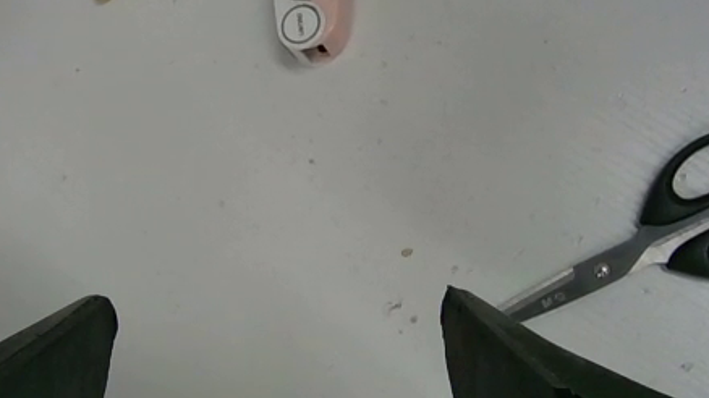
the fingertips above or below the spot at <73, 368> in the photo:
Above
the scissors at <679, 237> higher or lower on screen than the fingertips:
Higher
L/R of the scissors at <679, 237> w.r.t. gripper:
Right
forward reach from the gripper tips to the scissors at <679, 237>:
88 mm
